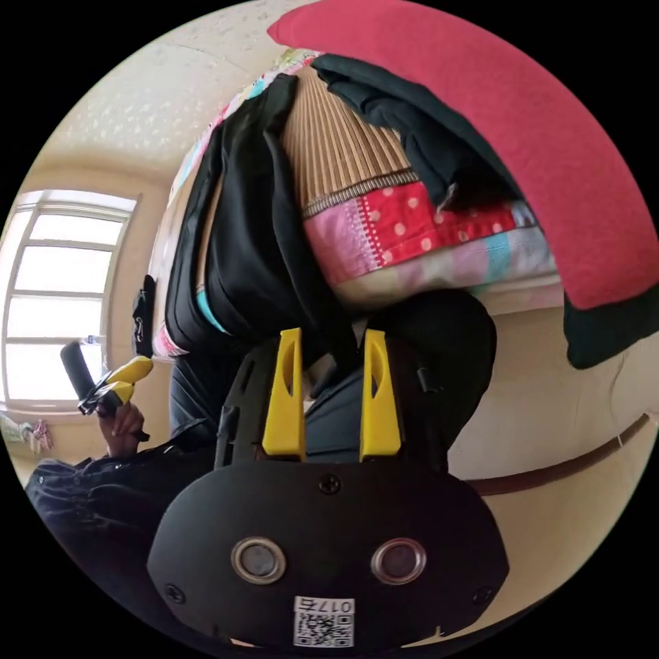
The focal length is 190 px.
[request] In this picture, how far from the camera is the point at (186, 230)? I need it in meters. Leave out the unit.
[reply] 0.361
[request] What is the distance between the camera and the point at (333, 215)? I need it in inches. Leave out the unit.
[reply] 5.7
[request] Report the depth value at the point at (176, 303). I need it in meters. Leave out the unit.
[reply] 0.334
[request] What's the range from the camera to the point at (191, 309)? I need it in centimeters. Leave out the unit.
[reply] 28.9
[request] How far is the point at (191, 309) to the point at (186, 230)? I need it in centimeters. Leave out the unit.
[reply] 25.9
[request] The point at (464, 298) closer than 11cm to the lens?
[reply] No
